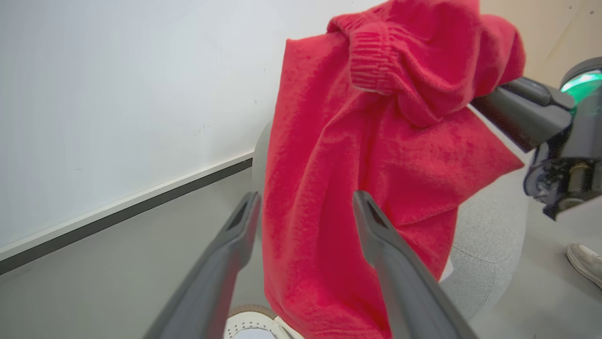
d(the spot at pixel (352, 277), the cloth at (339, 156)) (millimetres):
71
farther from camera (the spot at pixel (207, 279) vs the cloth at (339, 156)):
cloth at (339, 156)
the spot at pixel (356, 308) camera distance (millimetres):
136
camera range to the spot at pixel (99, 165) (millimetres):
525
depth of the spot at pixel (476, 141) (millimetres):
122
